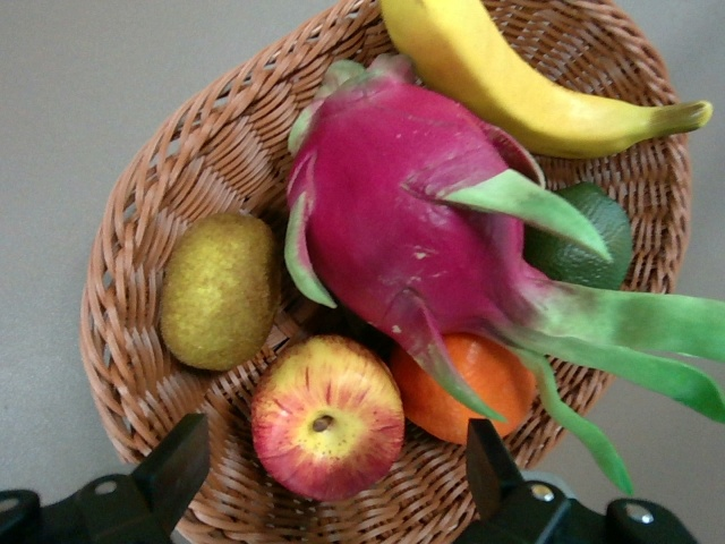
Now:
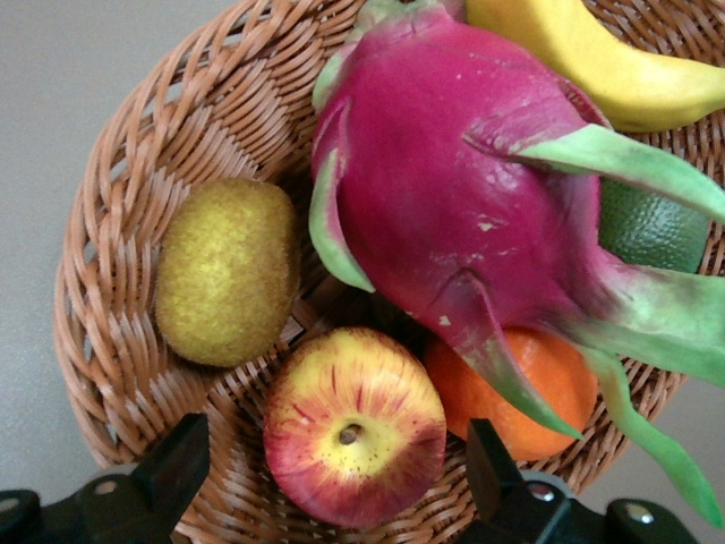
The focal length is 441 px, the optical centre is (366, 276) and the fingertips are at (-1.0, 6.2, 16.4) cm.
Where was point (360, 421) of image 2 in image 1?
[331, 412]
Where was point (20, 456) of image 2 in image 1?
[47, 449]
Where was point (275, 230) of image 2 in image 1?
[257, 258]
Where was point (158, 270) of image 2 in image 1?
[162, 292]
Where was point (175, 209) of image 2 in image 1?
[175, 241]
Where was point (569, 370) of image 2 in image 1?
[508, 367]
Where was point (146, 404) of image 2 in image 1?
[154, 401]
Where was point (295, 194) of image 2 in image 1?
[275, 223]
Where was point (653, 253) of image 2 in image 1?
[582, 266]
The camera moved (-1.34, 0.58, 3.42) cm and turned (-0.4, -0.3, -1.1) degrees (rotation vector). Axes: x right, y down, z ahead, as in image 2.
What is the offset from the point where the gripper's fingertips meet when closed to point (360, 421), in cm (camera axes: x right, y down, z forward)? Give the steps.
In image 1: (331, 412)
Lens distortion: small
Corrected for the turn = (331, 412) rotated by (0.4, 0.3, 1.1) degrees = (331, 408)
Parallax in x = 331 - 360 = -29 px
Pixels from centre = 331 - 366 = -35 px
Depth = (focal length · move right - pixels from centre · move ahead) / parallax = (441 · (-1.34) - (-35) · 3.42) / (-29) = (-590.94 - (-119.7)) / (-29) = -471.24 / (-29) = 16.2 cm
Right of the camera = (x - centre x) · depth / focal length = (360 - 366) · 16.2 / 441 = -0.2 cm
Down from the camera = (y - centre y) · depth / focal length = (421 - 276) · 16.2 / 441 = 5.3 cm
From the fingertips = (right, down, depth) - fingertips = (-0.2, 5.3, 16.2) - (-1.0, 6.2, 16.4) = (0.8, -0.9, -0.2) cm
If I closed now, would that point be between the fingertips? yes
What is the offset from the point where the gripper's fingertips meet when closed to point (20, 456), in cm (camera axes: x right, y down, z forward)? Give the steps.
In image 1: (47, 449)
Lens distortion: small
Corrected for the turn = (47, 449) rotated by (0.4, 0.3, 1.1) degrees = (48, 439)
Parallax in x = 48 - 20 = 28 px
Pixels from centre = 48 - 366 = -318 px
Depth = (focal length · move right - pixels from centre · move ahead) / parallax = (441 · (-1.34) - (-318) · 3.42) / 28 = (-590.94 - (-1087.56)) / 28 = 496.62 / 28 = 17.7 cm
Right of the camera = (x - centre x) · depth / focal length = (20 - 366) · 17.7 / 441 = -13.9 cm
Down from the camera = (y - centre y) · depth / focal length = (456 - 276) · 17.7 / 441 = 7.2 cm
From the fingertips = (right, down, depth) - fingertips = (-13.9, 7.2, 17.7) - (-1.0, 6.2, 16.4) = (-12.9, 1.0, 1.3) cm
If I closed now, would that point be between the fingertips? no
